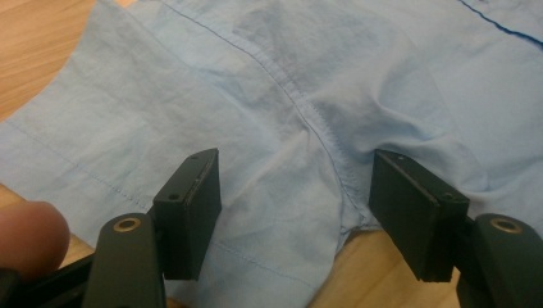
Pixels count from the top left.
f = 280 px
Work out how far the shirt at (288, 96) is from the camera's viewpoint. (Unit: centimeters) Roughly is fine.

Somewhere near 12 cm.

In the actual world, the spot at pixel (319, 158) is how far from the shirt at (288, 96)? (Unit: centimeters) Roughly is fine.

Just about 3 cm.

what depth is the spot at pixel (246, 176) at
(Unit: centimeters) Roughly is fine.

Maybe 10 cm.

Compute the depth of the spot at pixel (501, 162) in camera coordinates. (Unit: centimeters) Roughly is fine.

Depth: 10 cm.

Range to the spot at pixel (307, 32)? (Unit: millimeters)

About 134 mm.

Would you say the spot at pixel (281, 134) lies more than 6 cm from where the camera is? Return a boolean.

true

